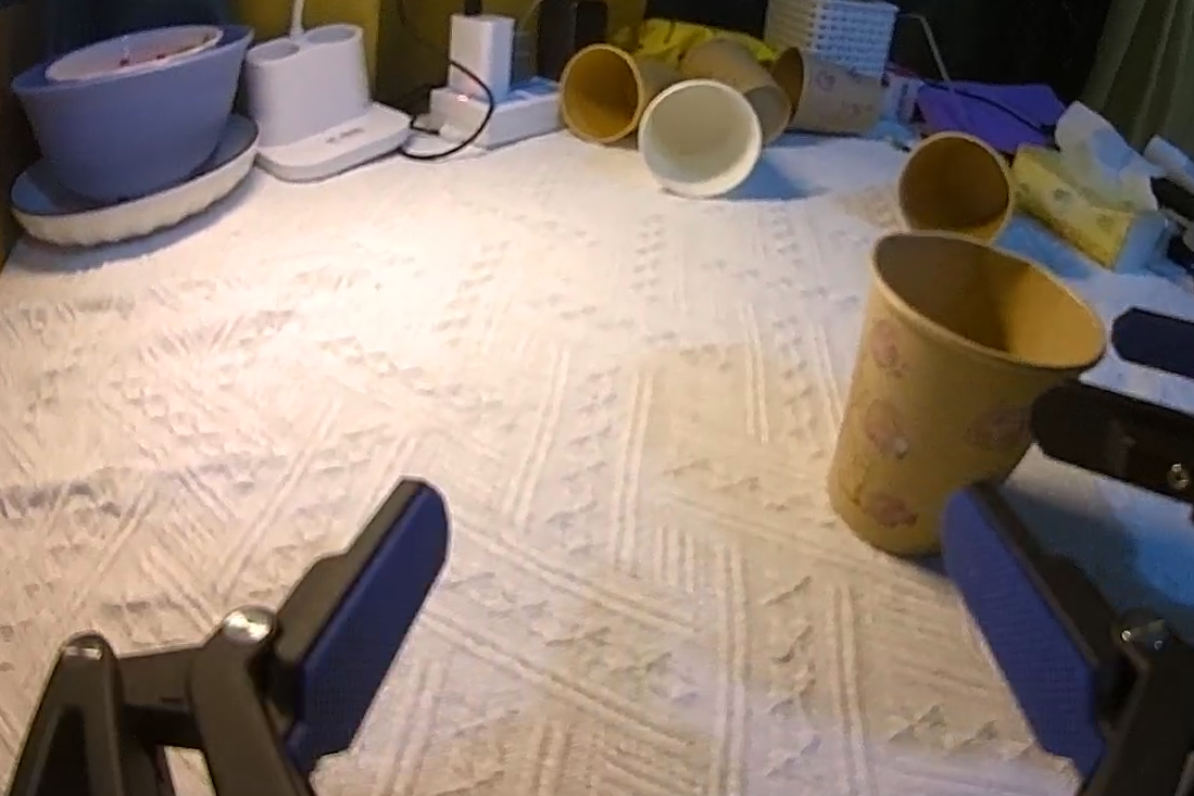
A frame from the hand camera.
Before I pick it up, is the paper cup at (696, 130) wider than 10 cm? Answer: No
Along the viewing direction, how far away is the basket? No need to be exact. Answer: 55 cm
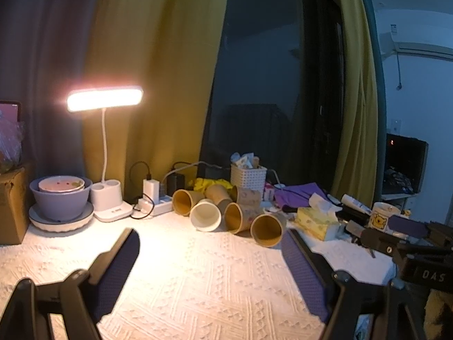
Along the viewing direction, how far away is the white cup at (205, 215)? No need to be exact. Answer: 50 cm
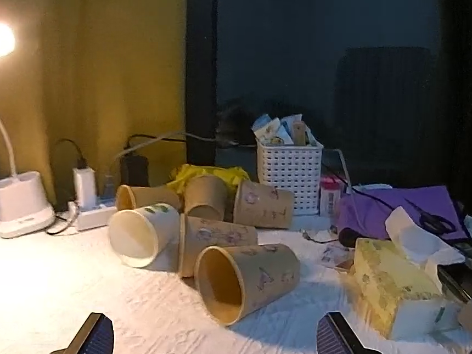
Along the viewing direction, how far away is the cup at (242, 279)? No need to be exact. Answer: 27 cm
